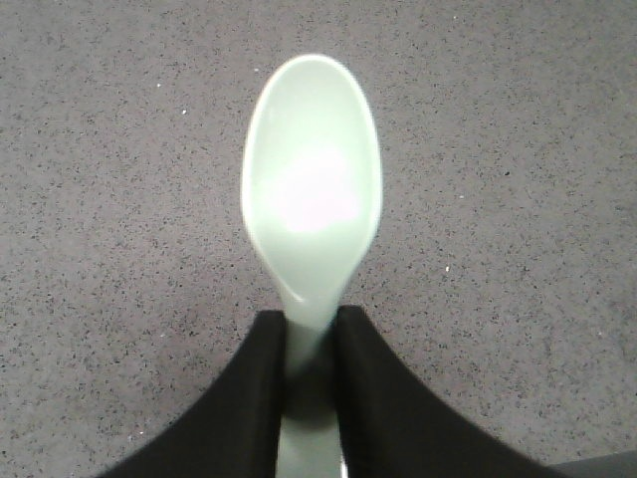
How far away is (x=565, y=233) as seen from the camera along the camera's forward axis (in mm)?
444

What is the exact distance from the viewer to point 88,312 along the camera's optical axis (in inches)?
14.96

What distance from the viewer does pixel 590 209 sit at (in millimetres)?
456

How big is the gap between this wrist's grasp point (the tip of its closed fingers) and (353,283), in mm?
291

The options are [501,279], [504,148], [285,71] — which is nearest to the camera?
[285,71]

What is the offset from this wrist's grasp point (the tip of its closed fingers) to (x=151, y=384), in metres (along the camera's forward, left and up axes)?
(0.244, 0.115, -0.092)

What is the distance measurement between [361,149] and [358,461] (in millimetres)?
64

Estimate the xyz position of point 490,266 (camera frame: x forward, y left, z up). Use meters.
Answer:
(0.425, -0.156, -0.042)

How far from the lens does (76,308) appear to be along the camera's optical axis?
0.380 metres

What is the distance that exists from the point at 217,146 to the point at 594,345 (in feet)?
1.180

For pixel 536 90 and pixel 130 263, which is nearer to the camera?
pixel 130 263

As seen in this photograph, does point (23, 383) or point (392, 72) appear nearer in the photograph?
point (23, 383)

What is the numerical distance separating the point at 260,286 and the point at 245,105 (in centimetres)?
17.7

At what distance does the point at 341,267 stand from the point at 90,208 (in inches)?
13.97

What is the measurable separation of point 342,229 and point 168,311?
0.305 metres

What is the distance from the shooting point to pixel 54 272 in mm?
389

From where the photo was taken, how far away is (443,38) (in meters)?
0.522

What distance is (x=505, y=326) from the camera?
40.6 centimetres

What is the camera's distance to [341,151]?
11.2 cm

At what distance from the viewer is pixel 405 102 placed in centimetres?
48.5

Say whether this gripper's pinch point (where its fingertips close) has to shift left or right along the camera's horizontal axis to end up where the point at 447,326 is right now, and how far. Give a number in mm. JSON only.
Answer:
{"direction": "right", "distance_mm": 112}

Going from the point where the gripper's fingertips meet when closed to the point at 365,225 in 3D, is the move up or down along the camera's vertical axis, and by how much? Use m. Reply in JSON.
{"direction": "up", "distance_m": 0.028}

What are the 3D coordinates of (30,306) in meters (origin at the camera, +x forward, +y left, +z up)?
(0.378, 0.211, -0.067)

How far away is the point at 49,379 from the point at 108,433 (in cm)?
5.9

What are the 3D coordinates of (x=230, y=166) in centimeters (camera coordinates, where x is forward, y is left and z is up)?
(43.9, 7.0, 4.6)

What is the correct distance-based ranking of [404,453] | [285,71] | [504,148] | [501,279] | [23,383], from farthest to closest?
[504,148], [501,279], [23,383], [285,71], [404,453]
